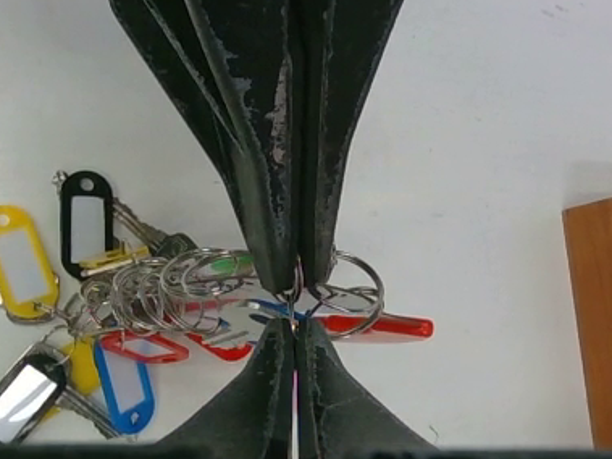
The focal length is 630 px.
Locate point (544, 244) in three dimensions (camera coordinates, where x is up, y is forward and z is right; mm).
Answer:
(-10, 402, 153)

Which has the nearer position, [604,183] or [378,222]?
[378,222]

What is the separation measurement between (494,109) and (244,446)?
0.366m

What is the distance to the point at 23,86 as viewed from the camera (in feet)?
0.902

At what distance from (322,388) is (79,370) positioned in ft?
0.634

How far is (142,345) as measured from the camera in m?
0.271

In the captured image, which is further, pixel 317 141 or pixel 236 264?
pixel 236 264

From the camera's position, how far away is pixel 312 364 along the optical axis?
4.29 inches

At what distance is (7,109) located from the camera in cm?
27.0

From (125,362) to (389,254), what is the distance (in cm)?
15.3

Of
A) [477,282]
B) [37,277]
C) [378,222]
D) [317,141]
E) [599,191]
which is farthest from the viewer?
[599,191]

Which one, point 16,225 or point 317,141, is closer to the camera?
point 317,141

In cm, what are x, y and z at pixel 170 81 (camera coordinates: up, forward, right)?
(3.4, 14.6, -3.1)

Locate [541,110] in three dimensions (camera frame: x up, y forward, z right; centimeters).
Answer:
(7.8, 42.2, 15.7)

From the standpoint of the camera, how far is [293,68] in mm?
107

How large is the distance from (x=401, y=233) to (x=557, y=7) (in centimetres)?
22.2

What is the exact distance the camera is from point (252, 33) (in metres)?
0.096

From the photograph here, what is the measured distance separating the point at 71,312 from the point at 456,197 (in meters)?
0.225

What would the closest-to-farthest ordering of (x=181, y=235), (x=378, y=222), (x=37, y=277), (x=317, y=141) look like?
(x=317, y=141) → (x=37, y=277) → (x=181, y=235) → (x=378, y=222)

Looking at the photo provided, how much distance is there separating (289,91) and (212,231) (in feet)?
0.650

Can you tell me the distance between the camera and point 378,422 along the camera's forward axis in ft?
0.278

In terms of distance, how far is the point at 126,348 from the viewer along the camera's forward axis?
0.267 metres

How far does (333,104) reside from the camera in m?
0.112
